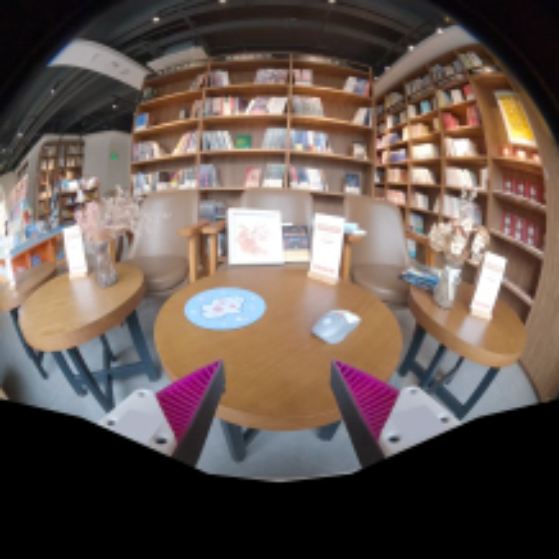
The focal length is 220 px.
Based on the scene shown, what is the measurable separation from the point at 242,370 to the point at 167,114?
2.761m

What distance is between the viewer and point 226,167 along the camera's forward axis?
214.8 centimetres

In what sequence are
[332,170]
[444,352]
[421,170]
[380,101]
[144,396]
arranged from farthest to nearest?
[380,101] → [421,170] → [332,170] → [444,352] → [144,396]

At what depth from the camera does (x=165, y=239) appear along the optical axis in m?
1.254

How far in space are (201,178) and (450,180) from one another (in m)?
2.685

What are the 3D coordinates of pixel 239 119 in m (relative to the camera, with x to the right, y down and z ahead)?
(-0.386, -1.554, 1.742)

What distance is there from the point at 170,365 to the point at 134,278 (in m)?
0.468

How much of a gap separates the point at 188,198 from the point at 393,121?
3.678 metres

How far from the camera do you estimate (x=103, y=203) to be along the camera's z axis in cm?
47.2

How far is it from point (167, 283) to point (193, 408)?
38.09 inches

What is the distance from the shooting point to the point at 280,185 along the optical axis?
2006 millimetres

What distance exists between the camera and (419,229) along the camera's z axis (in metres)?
2.775

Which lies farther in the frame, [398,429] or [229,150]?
[229,150]

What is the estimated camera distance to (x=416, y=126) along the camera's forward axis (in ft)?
7.050

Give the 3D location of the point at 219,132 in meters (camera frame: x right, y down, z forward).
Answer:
(-0.578, -1.412, 1.753)

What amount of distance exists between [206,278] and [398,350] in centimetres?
59.2

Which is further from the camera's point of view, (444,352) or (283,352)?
(444,352)

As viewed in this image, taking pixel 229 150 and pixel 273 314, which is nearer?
pixel 273 314

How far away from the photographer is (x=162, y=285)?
3.012 feet

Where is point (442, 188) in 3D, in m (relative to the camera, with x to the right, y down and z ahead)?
(1.901, -1.060, 1.926)

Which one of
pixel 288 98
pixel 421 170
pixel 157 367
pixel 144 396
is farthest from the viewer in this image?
pixel 421 170

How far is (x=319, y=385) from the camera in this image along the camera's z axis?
1.083ft

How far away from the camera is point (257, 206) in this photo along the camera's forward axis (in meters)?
1.287
